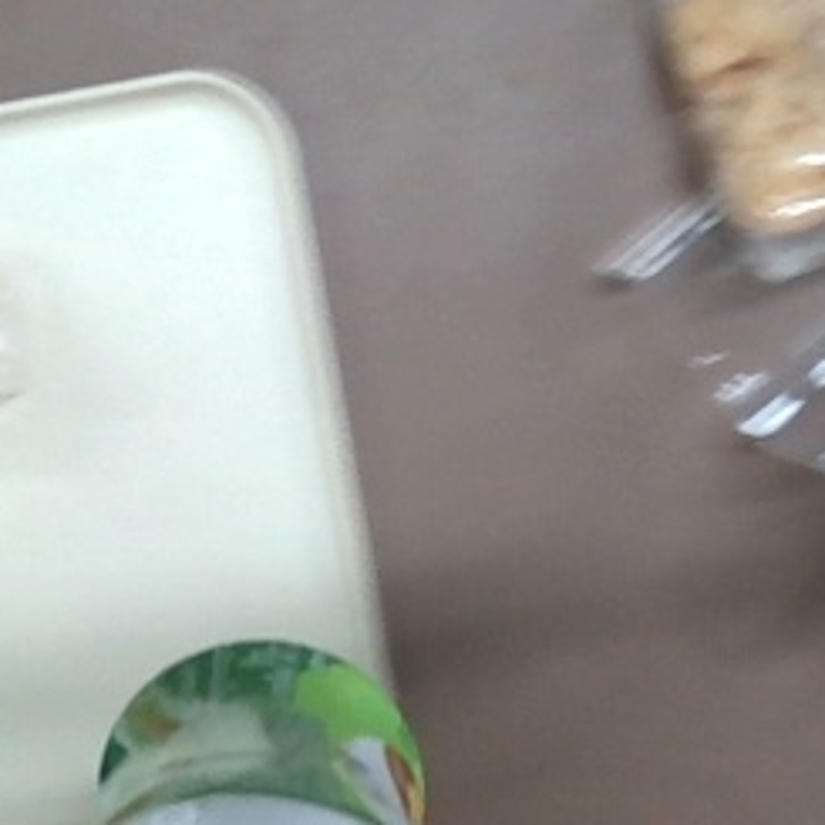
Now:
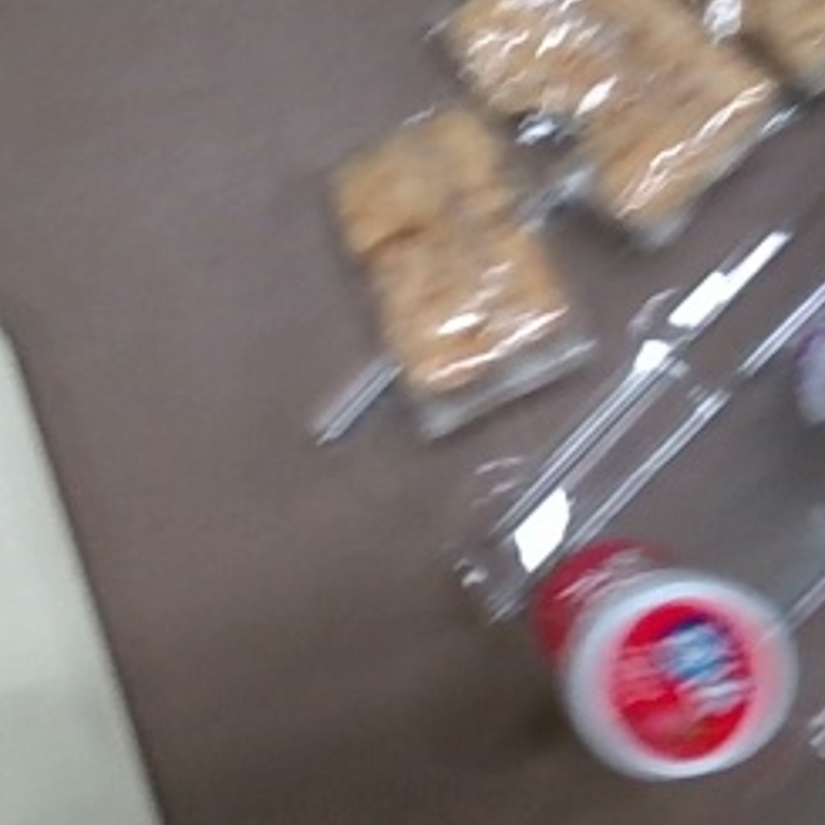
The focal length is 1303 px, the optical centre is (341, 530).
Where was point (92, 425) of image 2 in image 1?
[364, 244]
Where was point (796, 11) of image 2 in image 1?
out of view
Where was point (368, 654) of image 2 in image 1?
[627, 524]
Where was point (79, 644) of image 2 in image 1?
[320, 483]
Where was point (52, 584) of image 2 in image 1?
[299, 413]
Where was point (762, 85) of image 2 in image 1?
out of view
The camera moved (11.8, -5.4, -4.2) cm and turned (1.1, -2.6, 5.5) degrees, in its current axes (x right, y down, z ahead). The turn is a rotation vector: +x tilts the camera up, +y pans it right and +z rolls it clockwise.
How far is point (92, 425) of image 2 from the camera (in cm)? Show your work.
Same point in image 1: (364, 244)
Lens distortion: small
With the camera's turn undone = (364, 244) rotated by (-1.1, 2.6, -5.5) degrees = (397, 266)
Parallax in x = 397 - 92 = 305 px
Pixels from centre = 397 - 341 = 56 px
Depth = (focal length * move right - pixels from centre * move ahead) / parallax = (1303 * 11.8 - 56 * (-4.2)) / 305 = (15375.4 - (-235.2)) / 305 = 15610.6 / 305 = 51.2 cm
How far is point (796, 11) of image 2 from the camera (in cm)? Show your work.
Same point in image 1: out of view, so can't triangulate
Depth by eye ~ 43.8 cm
